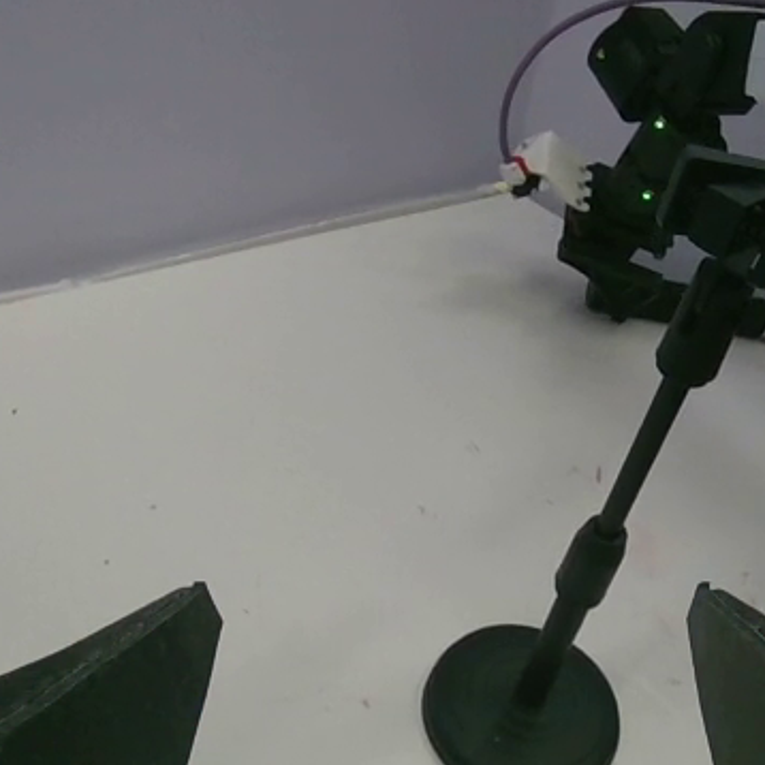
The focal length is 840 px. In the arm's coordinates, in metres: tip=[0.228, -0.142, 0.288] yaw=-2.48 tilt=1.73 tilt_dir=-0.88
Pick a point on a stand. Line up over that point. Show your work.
Stand: pixel (620, 518)
Going straight down, the gripper lands: below the image
Error right in the image ≈ 0.089 m
Error up in the image ≈ 0.166 m
Image right, in the arm's axes = (cos(yaw), sin(yaw)) = (cos(-2.48), sin(-2.48)) = (-0.789, -0.614)
Image up, in the arm's axes = (-sin(yaw), cos(yaw)) = (0.614, -0.789)
Move = error right · image right + error up · image up = 0.089 · (-0.789, -0.614) + 0.166 · (0.614, -0.789) = (0.032, -0.186) m
Target = tip + move = (0.228, -0.142) + (0.032, -0.186) = (0.260, -0.328) m
Distance to move = √(0.032² + (-0.186)²) = 0.189 m
Lined up before the move (within 0.02 m)? 0.189 ≥ 0.02, so no
